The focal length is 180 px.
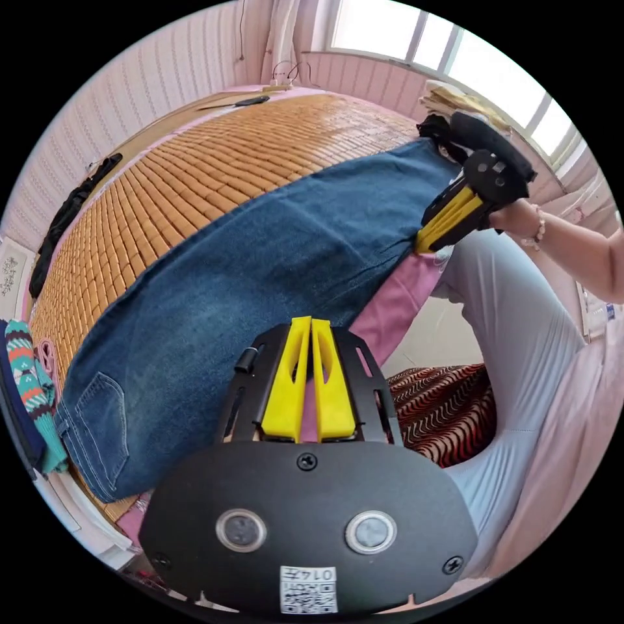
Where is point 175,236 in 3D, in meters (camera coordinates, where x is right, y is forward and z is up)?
(-0.227, 0.226, 0.131)

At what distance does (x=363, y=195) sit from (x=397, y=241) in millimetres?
101

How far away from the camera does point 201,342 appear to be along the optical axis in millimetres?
155

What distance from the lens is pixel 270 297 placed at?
0.188m

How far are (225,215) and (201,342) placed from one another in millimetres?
179

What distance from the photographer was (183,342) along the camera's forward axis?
152 mm

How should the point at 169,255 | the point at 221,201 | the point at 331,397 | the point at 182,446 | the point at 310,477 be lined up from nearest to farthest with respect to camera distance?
1. the point at 310,477
2. the point at 331,397
3. the point at 182,446
4. the point at 169,255
5. the point at 221,201

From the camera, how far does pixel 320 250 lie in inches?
8.35

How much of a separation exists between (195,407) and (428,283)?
0.352 m

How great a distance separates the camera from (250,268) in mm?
197

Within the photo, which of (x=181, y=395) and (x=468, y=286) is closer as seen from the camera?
(x=181, y=395)

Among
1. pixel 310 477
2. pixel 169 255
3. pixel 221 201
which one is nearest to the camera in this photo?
pixel 310 477

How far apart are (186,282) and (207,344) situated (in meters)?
0.087

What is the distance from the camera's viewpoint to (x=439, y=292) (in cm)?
42.3

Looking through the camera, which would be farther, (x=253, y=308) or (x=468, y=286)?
(x=468, y=286)

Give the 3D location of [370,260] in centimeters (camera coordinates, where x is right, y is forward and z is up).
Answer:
(6.9, 21.6, 7.1)

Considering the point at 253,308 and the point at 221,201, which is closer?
the point at 253,308

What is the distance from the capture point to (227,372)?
0.482ft

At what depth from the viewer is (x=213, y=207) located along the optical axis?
0.246 meters

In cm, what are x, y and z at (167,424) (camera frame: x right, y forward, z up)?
(-14.1, 12.2, -10.1)

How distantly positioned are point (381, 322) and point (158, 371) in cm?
25.5

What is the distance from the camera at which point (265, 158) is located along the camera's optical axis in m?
0.290
